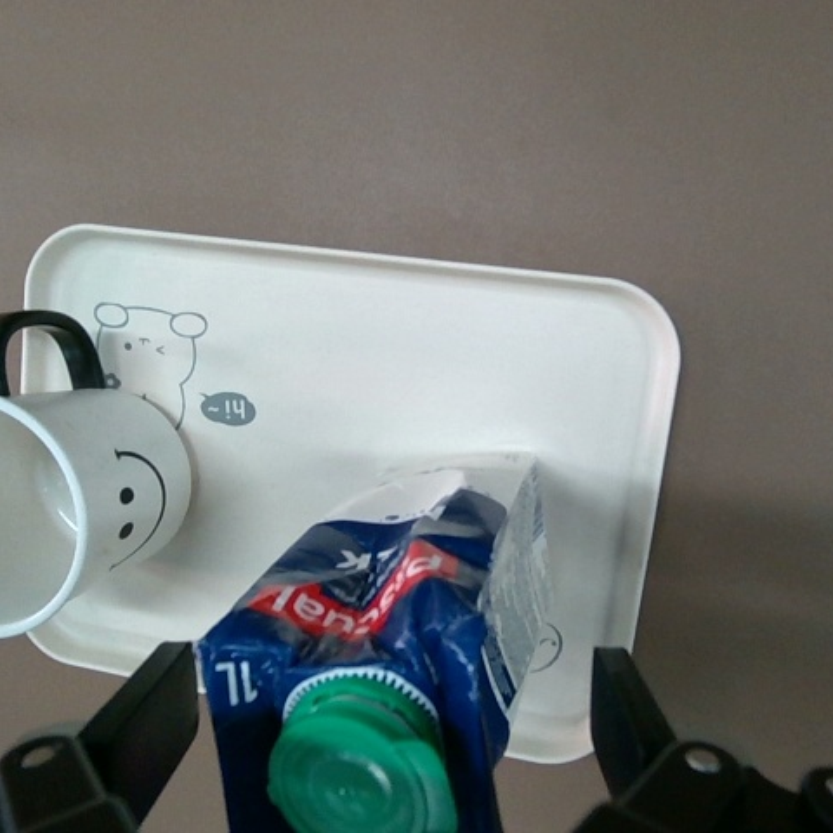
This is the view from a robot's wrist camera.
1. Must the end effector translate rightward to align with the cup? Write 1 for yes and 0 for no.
0
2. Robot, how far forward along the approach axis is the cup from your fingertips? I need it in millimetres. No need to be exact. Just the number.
155
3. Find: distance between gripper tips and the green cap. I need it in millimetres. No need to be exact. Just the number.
54
